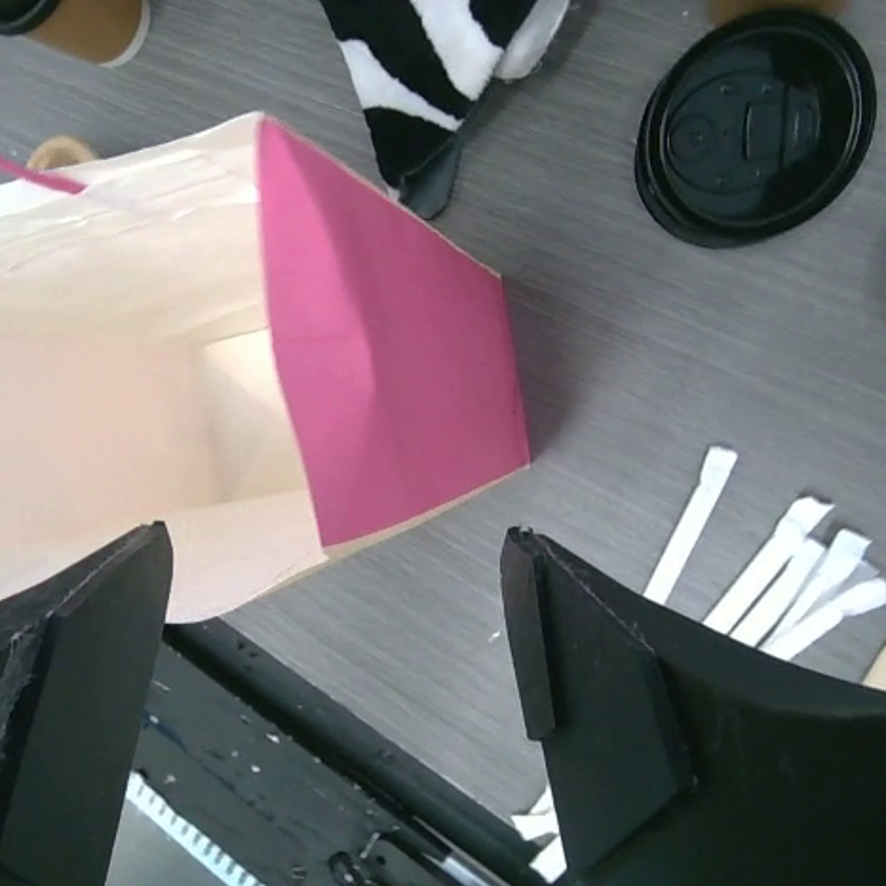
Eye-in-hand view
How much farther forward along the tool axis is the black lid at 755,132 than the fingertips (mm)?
235 millimetres
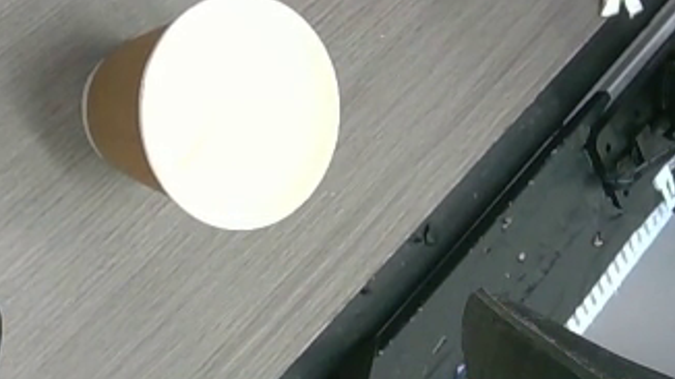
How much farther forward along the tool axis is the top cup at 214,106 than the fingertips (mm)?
136 millimetres
